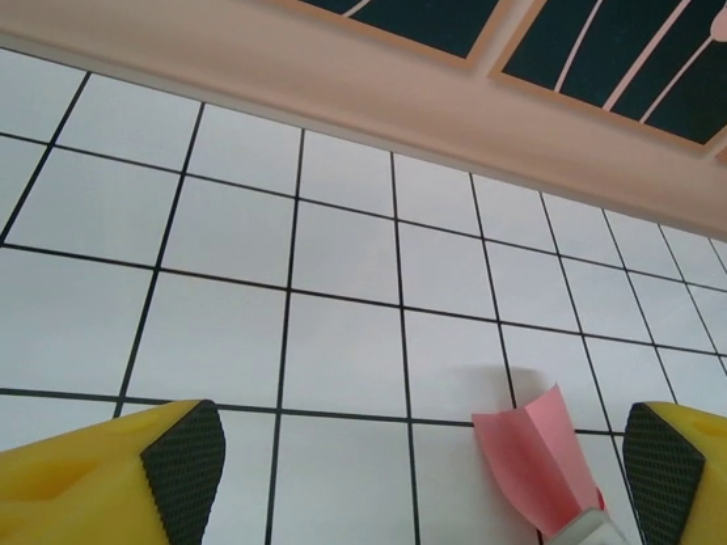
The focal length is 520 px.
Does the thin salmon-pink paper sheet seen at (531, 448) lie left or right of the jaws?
Right.
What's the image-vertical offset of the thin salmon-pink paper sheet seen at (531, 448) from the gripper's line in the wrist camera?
Down 24.7 centimeters.
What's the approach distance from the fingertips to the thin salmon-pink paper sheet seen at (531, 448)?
21.2 centimeters.
